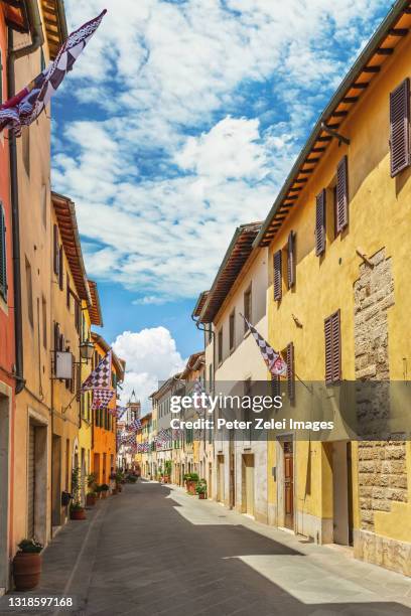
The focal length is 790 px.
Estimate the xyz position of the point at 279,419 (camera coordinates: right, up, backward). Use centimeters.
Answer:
(201, -303, -2152)

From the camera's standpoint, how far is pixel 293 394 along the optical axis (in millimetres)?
19719

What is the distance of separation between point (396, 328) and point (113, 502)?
25751 millimetres

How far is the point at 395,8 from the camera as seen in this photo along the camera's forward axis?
1097cm

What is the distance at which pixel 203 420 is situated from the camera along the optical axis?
4022 cm

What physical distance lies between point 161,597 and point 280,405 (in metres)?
10.9

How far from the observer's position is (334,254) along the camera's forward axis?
1595 cm

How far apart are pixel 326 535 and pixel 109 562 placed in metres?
4.79

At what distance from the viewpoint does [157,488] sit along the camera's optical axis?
52.1 metres

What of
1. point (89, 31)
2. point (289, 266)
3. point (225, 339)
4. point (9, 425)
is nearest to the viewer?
point (89, 31)

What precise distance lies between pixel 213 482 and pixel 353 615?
27.6 m

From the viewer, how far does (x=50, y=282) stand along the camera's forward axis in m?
17.9

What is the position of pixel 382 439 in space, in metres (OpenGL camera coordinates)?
(2.92, -2.17, -13.07)

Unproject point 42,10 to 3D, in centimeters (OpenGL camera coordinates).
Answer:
(-302, 552, -1467)

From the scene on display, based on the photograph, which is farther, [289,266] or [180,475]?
[180,475]

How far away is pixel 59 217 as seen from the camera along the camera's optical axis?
20734 millimetres

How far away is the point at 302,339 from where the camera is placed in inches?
738

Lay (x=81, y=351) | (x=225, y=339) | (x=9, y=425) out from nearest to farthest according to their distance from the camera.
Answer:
(x=9, y=425)
(x=81, y=351)
(x=225, y=339)

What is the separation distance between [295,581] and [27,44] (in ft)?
30.1

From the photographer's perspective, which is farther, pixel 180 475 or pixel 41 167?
pixel 180 475

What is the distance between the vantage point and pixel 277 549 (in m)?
16.4

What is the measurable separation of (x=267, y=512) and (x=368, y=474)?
9599 mm

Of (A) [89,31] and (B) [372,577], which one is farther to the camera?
(B) [372,577]
